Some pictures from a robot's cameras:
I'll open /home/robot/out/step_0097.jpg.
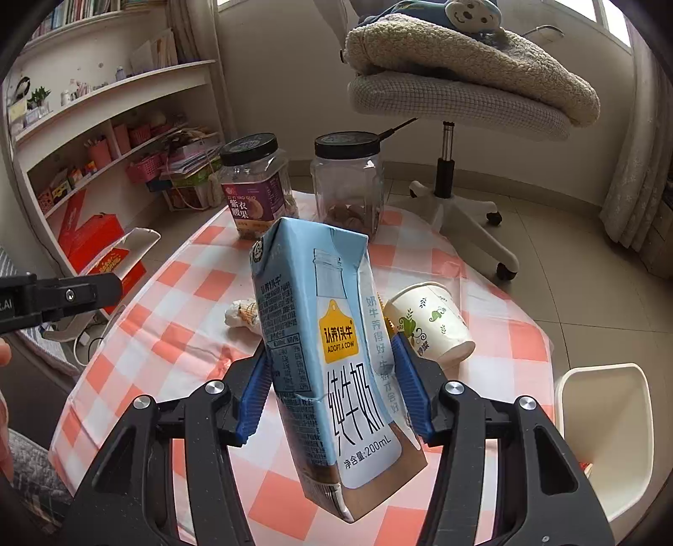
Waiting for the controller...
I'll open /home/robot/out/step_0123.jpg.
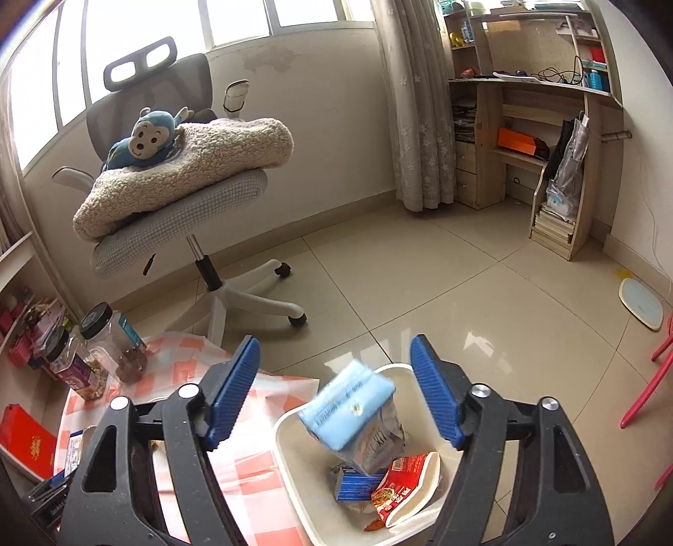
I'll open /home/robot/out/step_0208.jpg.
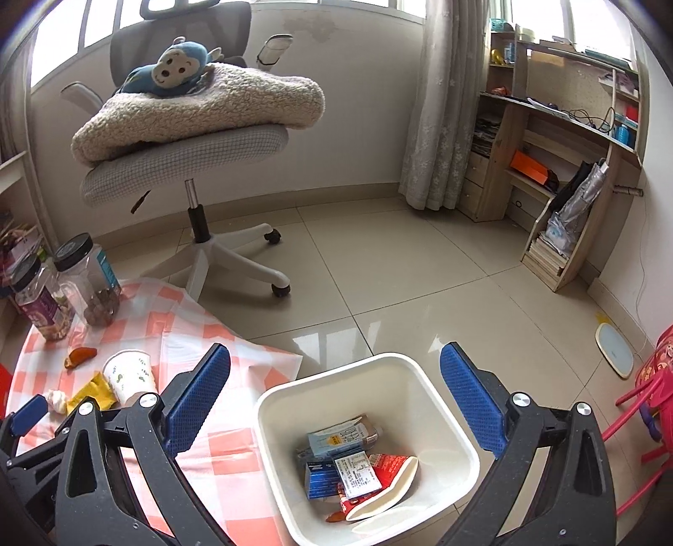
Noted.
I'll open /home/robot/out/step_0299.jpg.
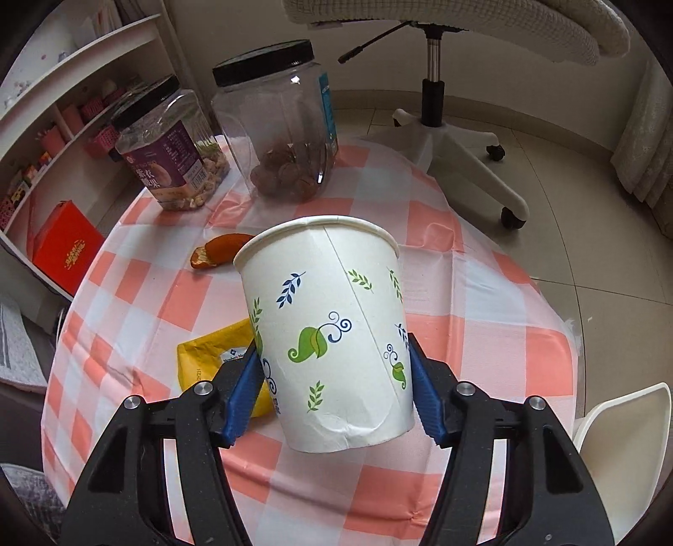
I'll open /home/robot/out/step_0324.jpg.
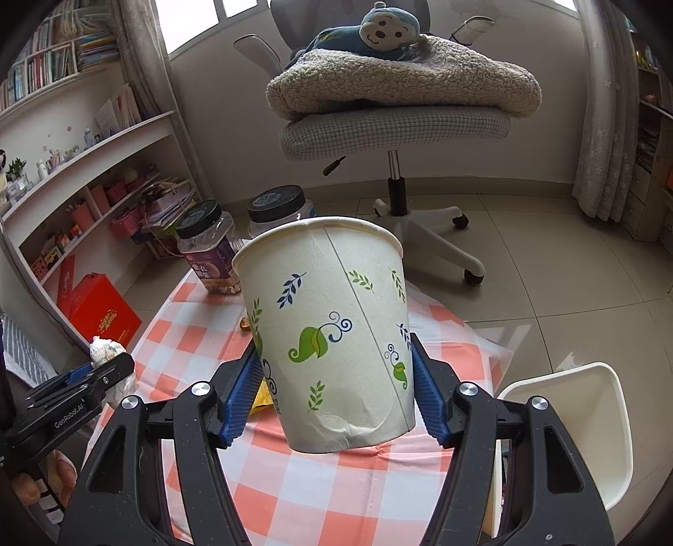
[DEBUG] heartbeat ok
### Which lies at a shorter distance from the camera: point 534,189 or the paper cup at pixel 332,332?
paper cup at pixel 332,332

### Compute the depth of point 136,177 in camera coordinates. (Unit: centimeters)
100.6

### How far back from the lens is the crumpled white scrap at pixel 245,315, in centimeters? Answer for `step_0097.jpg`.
28.0

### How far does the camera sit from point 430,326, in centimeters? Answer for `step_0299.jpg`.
17.6

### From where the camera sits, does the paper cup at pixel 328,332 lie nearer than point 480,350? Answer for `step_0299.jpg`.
yes

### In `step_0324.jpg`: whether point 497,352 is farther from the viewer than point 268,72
no

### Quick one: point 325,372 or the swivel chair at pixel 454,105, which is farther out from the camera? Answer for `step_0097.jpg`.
swivel chair at pixel 454,105

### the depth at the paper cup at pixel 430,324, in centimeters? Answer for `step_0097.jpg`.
22.6

